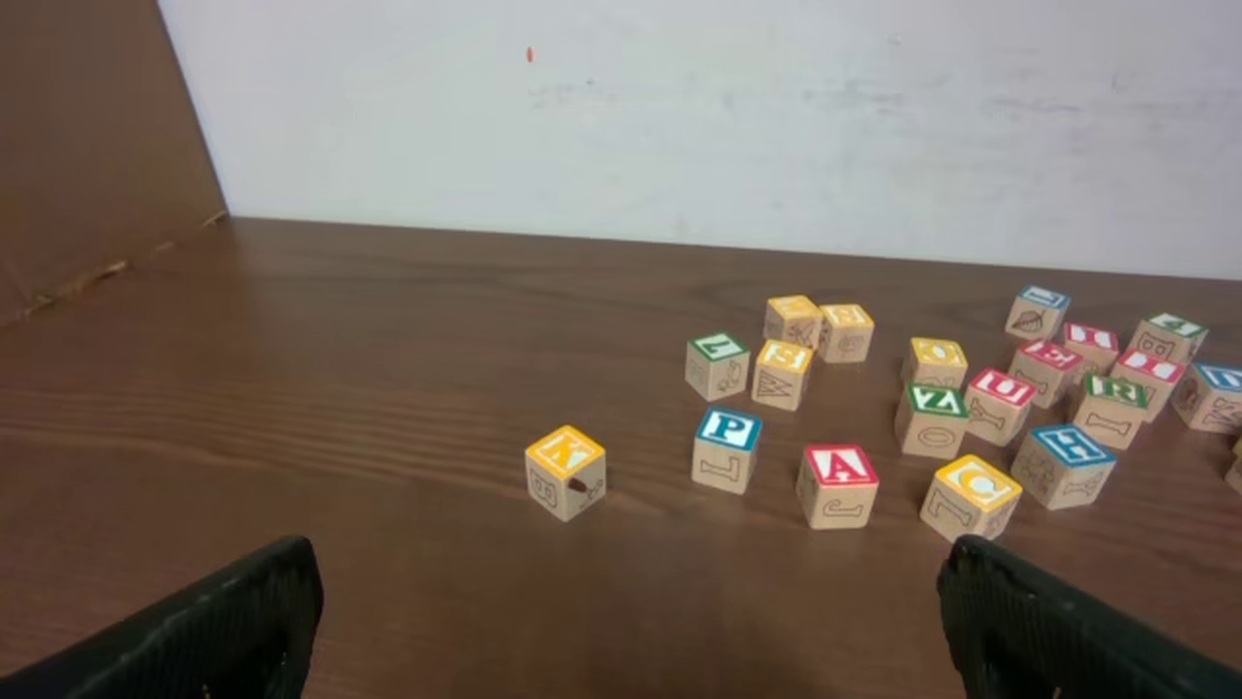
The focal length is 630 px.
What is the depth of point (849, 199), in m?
0.575
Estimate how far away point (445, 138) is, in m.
0.602
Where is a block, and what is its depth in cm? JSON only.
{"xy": [567, 476], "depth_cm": 30.3}
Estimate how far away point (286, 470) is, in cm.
34.8
